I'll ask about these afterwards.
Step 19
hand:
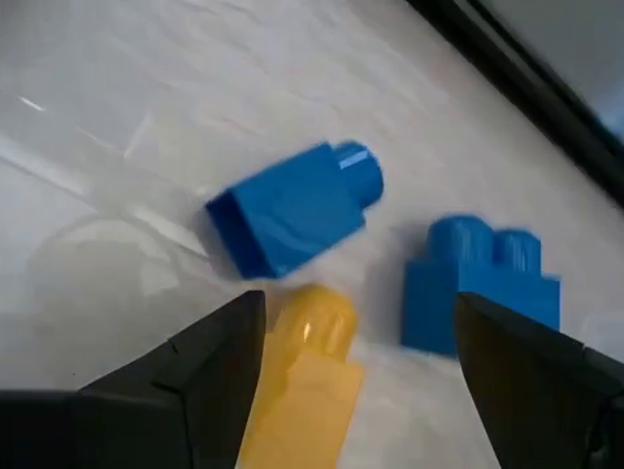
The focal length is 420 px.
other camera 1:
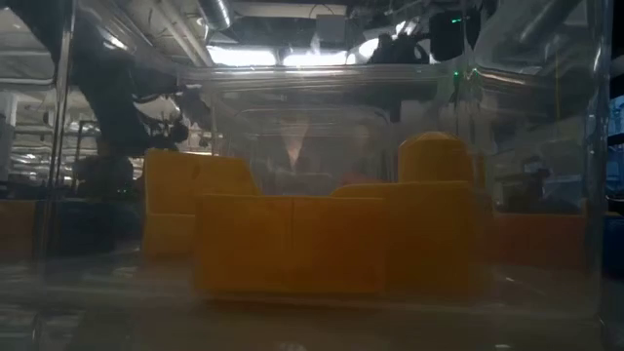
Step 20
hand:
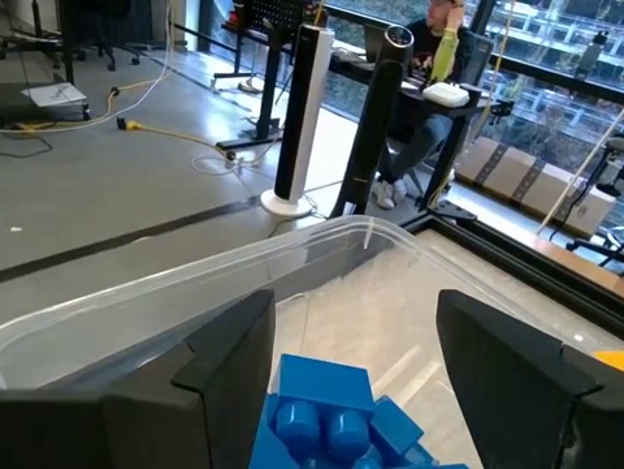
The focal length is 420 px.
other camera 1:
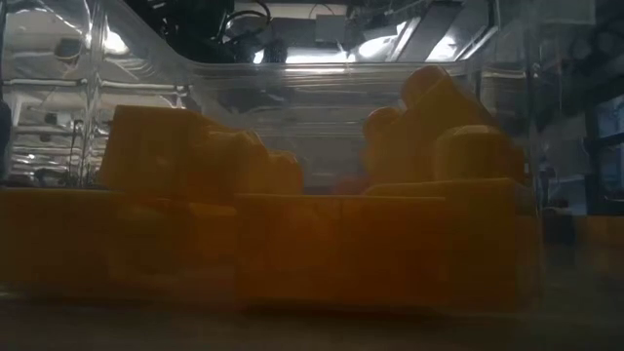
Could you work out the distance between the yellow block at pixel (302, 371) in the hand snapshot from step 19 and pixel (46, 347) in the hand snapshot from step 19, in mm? ~77 mm
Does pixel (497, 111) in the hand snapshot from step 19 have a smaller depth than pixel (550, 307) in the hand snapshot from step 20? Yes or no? yes
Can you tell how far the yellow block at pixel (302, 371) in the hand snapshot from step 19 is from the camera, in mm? ~128 mm
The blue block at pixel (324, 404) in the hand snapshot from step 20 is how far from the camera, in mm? ~265 mm
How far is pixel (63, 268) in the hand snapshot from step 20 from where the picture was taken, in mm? ~1614 mm
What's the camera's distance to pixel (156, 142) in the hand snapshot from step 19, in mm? ~147 mm
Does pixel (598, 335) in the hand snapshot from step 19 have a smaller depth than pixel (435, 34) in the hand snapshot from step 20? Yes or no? yes
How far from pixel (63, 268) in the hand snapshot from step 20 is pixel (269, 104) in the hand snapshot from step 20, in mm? ~1863 mm
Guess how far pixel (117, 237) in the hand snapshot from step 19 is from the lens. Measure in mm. ~138 mm
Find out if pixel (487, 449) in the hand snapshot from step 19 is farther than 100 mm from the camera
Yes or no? yes
